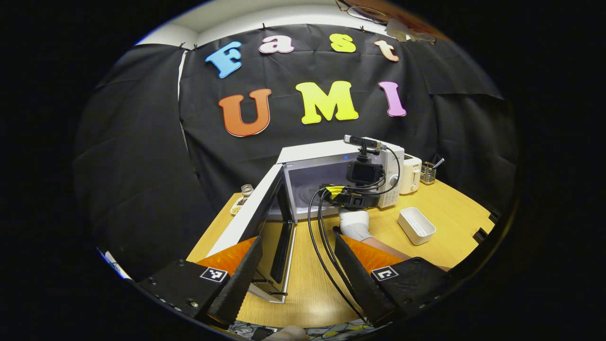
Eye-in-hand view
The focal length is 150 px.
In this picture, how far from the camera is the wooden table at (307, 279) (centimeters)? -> 26.4cm.
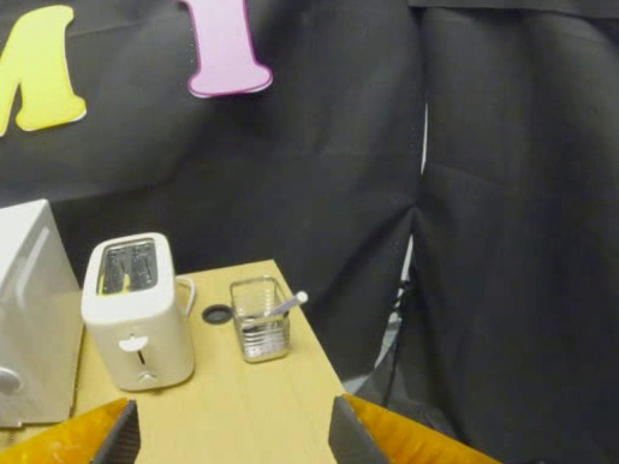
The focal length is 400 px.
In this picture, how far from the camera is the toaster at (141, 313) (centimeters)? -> 43.3cm.
